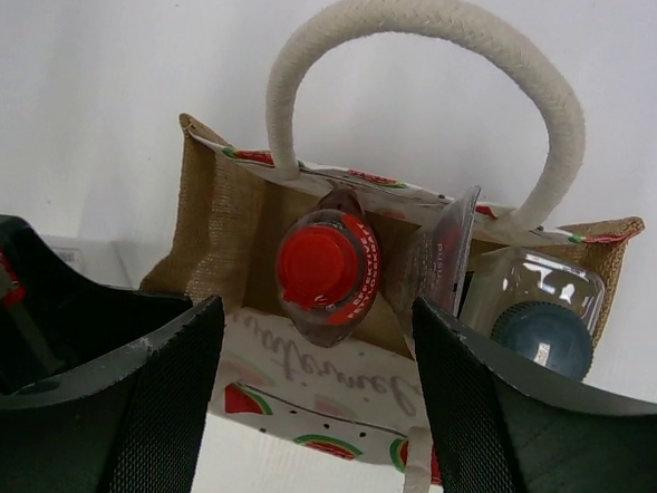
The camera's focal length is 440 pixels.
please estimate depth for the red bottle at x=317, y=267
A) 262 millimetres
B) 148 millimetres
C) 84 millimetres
B)
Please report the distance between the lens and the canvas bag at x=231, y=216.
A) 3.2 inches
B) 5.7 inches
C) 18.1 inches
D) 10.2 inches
D)
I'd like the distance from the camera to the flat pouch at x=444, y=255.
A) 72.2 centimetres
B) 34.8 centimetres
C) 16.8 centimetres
C)
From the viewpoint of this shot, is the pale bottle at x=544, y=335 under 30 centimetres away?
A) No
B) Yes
B)
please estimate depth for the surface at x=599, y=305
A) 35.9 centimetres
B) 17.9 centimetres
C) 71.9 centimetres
B)
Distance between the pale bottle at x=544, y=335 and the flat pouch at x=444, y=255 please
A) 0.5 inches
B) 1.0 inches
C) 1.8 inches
C)
